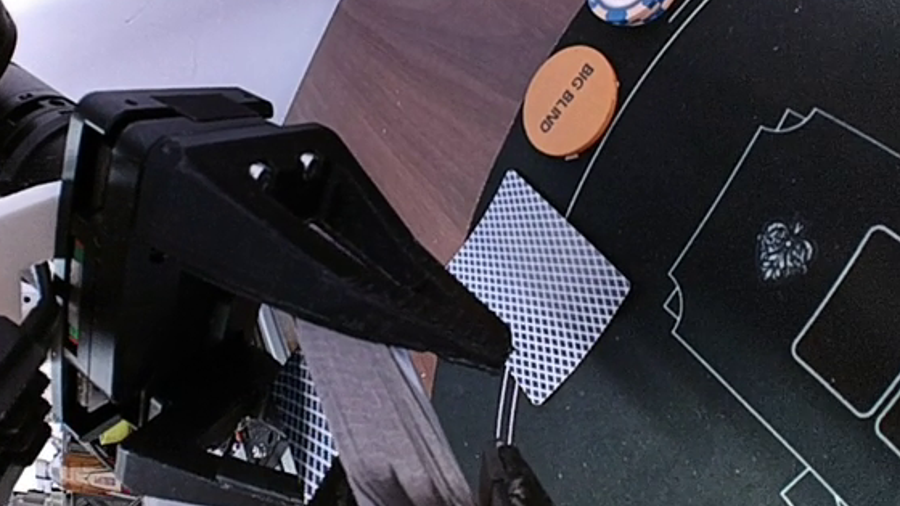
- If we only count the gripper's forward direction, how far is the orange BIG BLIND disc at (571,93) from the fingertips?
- Approx. 0.153 metres
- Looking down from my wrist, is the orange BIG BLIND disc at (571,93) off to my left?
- No
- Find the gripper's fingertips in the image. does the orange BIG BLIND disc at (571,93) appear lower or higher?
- Higher
